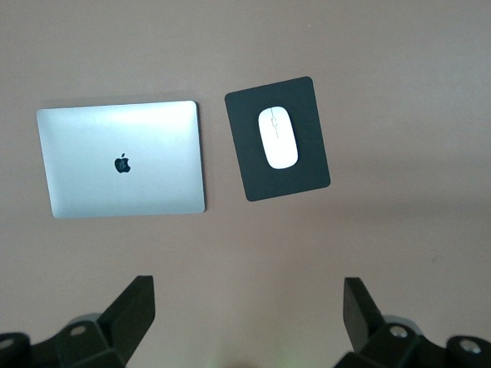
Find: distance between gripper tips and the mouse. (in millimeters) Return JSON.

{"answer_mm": 443}

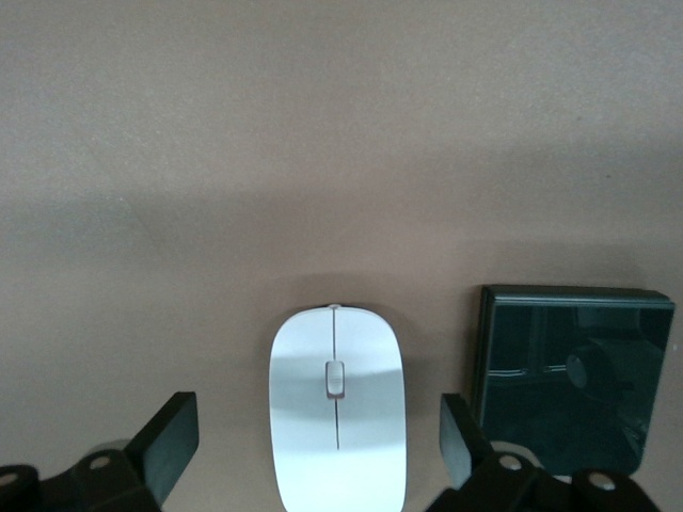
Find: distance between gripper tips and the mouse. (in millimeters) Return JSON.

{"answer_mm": 16}

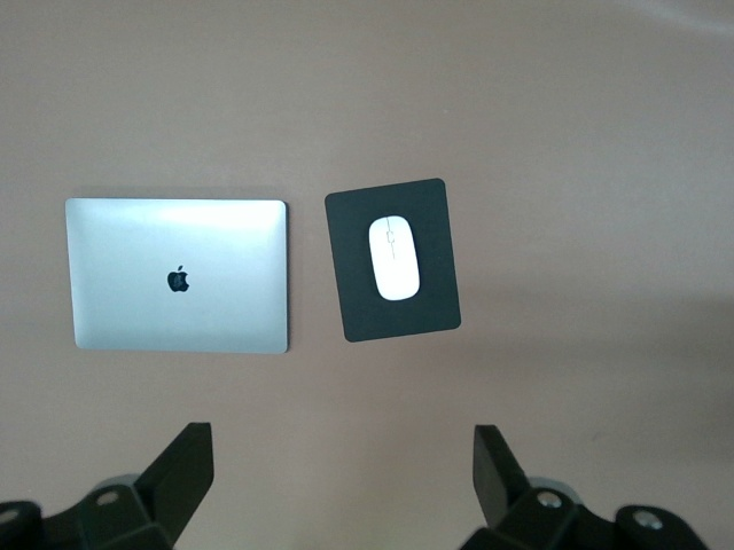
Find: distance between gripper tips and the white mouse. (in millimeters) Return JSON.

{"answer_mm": 446}

